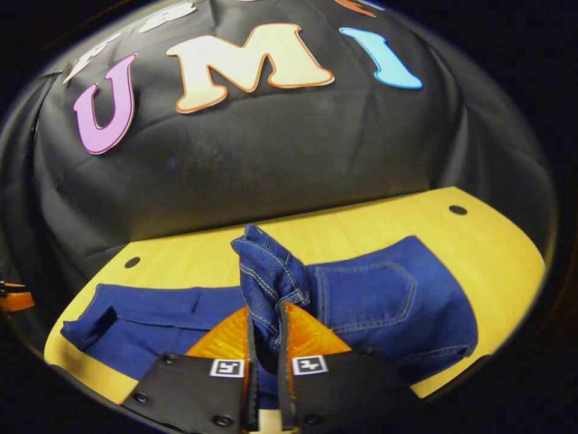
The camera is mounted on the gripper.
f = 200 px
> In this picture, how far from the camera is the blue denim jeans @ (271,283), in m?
0.159 meters
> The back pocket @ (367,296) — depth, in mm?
202 millimeters
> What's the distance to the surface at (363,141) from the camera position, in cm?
40.8 centimeters
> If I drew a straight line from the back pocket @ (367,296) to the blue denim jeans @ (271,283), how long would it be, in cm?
12.7 centimeters
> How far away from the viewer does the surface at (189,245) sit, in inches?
18.2 inches
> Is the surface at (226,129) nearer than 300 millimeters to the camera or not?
nope
